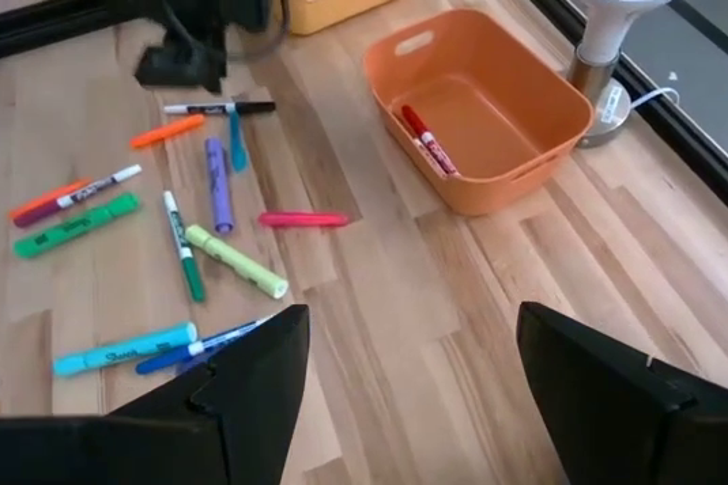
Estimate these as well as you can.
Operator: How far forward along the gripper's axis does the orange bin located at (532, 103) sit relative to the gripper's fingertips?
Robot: 36.6 cm
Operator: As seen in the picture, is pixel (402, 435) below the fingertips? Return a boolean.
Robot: true
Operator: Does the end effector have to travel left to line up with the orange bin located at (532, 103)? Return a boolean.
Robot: false
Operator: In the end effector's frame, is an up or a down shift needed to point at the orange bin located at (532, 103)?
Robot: up
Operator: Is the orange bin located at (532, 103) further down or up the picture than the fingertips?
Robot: up
